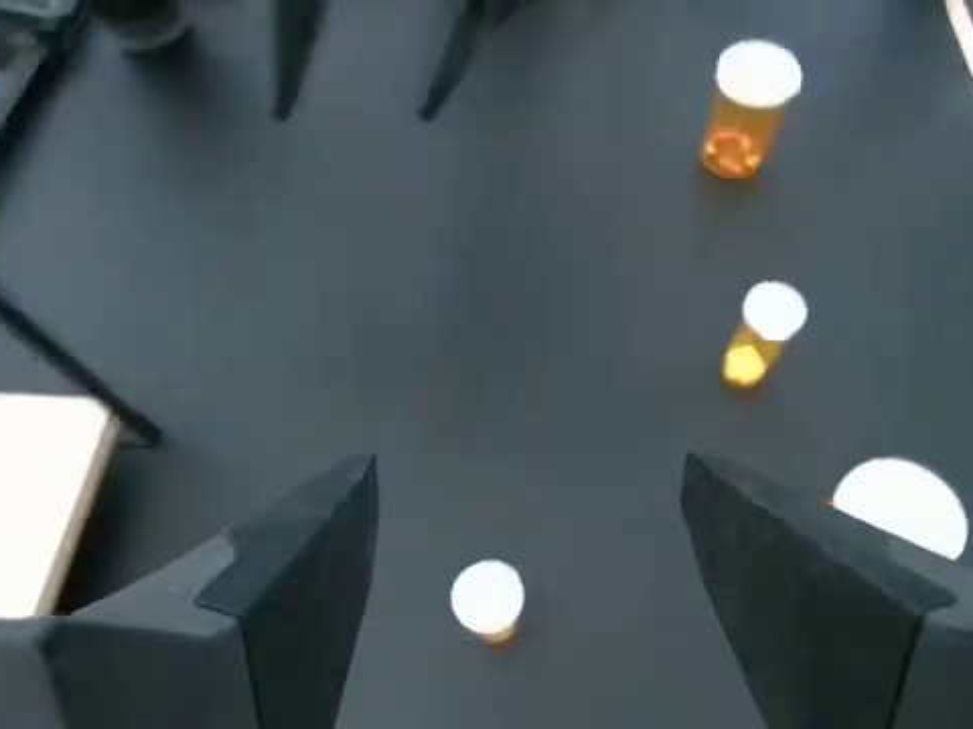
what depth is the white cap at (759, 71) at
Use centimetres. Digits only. 37.8
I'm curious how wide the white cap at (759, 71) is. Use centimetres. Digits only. 4.6
